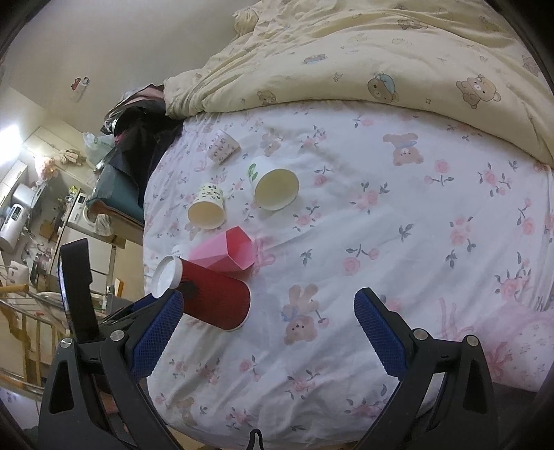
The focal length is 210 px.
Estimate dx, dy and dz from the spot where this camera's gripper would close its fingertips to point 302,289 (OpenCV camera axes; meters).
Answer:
(0.041, 0.037, 0.129)

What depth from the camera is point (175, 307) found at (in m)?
0.101

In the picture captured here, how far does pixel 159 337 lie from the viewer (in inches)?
3.11

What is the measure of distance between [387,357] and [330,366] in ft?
0.501

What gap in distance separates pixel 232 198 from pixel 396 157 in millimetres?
300

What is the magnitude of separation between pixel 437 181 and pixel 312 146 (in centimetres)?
21.0

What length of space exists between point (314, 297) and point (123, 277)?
7.400ft

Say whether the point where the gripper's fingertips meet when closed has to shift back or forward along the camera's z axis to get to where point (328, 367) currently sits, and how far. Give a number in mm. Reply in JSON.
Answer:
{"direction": "forward", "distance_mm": 60}

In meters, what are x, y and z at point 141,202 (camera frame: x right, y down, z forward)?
(-0.449, -0.100, 0.658)

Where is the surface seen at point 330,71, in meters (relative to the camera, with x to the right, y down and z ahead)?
(0.108, -0.278, 0.284)

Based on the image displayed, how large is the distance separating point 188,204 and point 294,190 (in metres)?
0.287

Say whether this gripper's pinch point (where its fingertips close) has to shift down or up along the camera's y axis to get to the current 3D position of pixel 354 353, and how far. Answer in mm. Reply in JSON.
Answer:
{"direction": "down", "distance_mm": 91}

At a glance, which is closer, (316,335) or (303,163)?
(316,335)

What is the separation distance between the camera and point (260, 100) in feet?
1.487

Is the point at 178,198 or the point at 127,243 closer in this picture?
the point at 178,198

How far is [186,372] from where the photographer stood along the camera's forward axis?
287 mm

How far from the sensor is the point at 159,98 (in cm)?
95.3

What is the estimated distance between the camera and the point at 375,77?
23.0cm

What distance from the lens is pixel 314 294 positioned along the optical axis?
246 mm

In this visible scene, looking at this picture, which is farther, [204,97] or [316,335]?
[204,97]

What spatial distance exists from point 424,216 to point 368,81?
0.220 m

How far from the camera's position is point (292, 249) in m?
0.291

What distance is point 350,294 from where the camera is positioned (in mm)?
218

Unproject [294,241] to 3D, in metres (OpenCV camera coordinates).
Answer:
(0.036, 0.015, 0.295)

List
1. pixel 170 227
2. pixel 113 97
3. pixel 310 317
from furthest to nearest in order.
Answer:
pixel 113 97, pixel 170 227, pixel 310 317

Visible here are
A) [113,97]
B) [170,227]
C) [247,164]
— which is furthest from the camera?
[113,97]

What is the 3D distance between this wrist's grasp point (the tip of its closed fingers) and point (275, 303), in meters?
0.153
